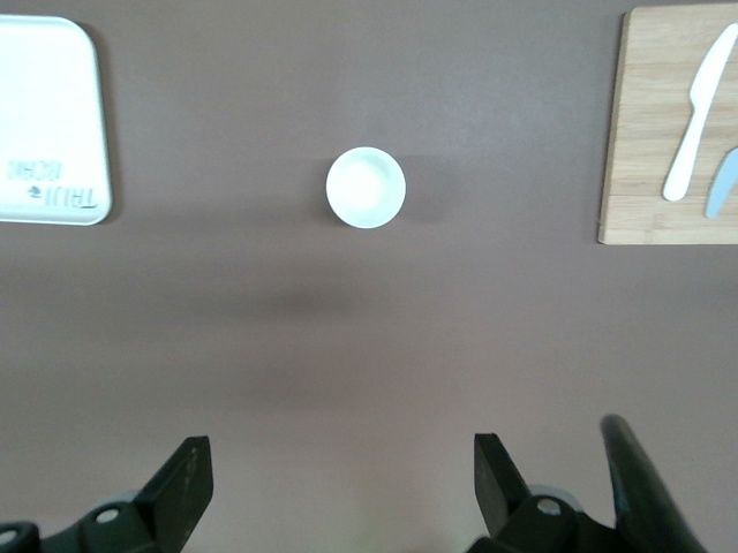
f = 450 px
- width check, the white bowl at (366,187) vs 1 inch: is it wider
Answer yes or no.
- Yes
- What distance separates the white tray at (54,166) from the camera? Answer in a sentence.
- It's 20 inches away.
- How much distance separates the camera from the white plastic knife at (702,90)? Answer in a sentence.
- The depth is 18 inches.
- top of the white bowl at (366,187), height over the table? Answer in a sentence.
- It reaches 3 inches.
